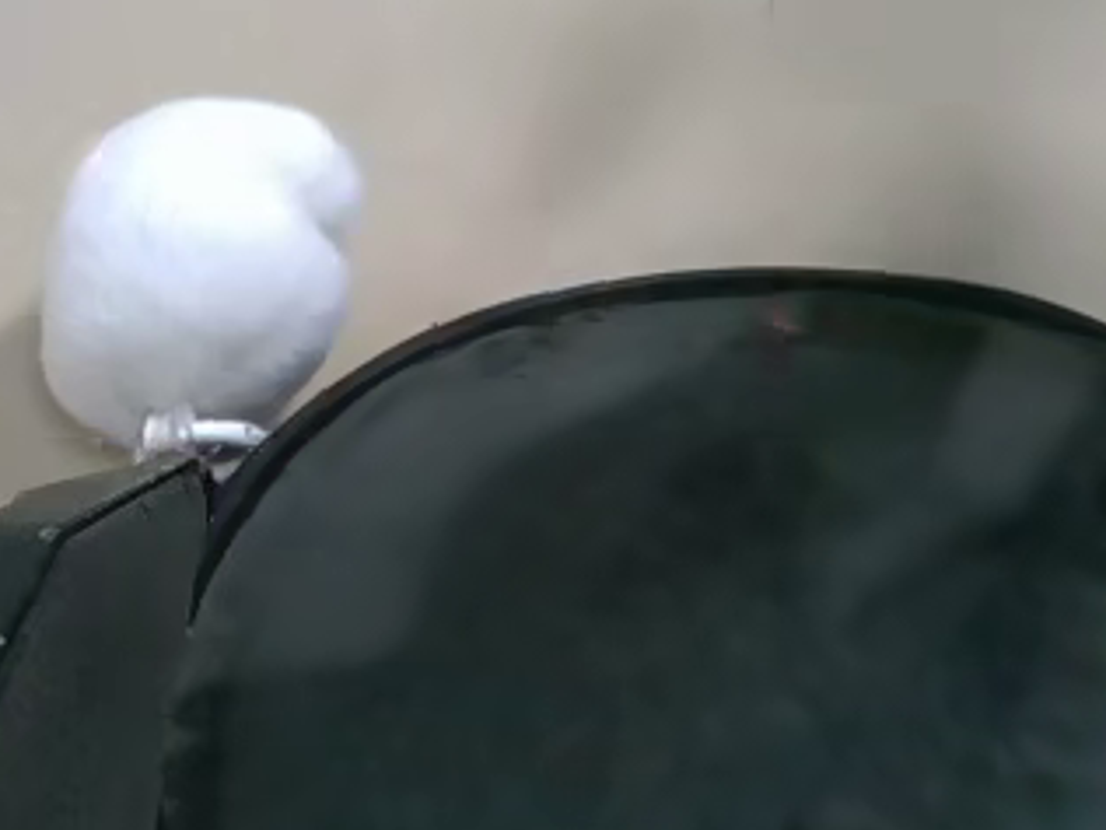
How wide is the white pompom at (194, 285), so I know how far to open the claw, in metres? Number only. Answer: 0.045
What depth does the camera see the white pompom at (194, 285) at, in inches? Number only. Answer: 8.1
